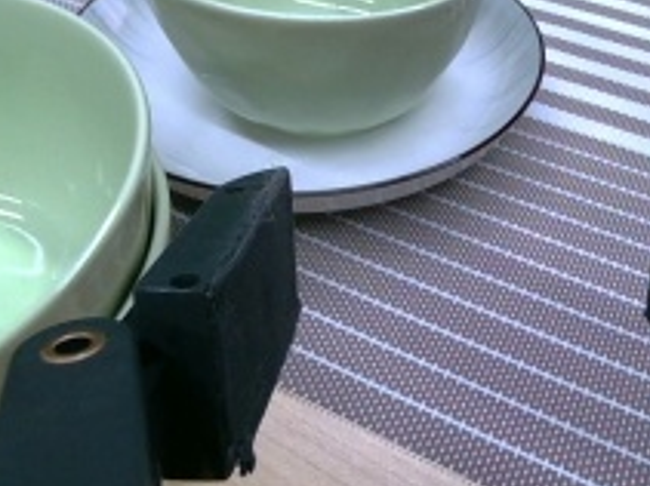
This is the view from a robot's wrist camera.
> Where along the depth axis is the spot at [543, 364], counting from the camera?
190 millimeters
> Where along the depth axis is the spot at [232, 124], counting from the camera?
257 millimeters
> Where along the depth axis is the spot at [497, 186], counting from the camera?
240 millimeters
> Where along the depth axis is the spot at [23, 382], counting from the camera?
64 millimeters
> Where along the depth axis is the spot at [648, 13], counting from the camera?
321 millimeters
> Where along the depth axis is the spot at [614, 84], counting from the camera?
281 millimeters
